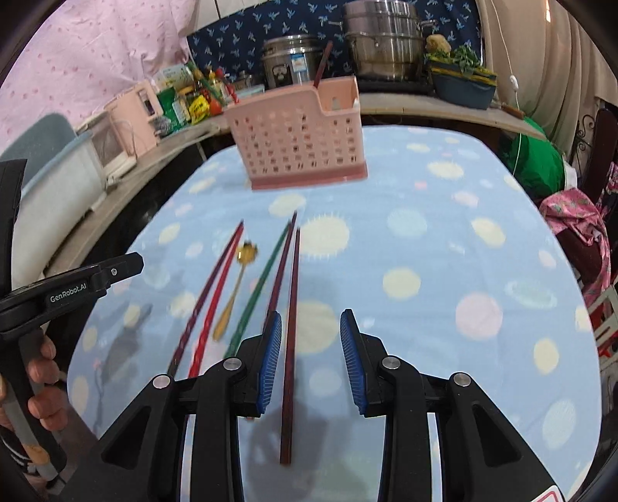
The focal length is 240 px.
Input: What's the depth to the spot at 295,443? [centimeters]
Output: 13.4 cm
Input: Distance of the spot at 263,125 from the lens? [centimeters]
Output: 28.4 cm
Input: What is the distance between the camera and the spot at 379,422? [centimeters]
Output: 13.5 cm
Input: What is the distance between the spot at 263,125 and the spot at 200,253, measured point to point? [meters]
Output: 0.192 m
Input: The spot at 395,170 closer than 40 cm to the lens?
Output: yep
